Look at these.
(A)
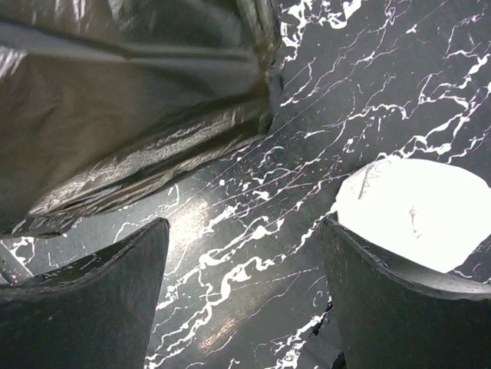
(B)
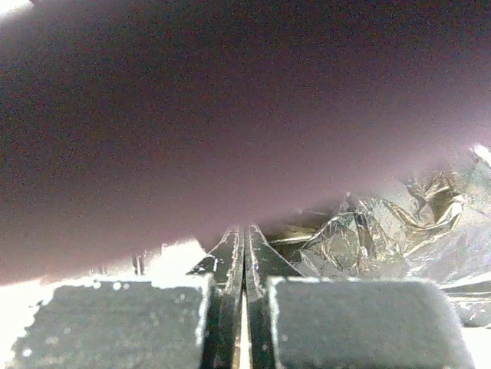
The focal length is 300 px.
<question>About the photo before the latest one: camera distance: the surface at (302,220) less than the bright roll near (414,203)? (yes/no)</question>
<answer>no</answer>
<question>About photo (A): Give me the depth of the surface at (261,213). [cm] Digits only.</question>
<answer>38.7</answer>
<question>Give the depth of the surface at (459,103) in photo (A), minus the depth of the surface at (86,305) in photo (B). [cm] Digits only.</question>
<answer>36.4</answer>
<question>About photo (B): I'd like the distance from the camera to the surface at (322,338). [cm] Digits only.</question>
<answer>3.4</answer>
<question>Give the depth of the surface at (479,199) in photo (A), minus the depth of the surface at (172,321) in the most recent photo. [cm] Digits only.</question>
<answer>25.6</answer>
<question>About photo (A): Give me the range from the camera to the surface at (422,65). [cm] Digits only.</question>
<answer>38.8</answer>
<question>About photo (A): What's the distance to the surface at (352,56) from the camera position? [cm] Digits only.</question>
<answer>38.0</answer>
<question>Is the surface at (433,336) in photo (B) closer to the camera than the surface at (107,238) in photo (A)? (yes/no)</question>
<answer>yes</answer>
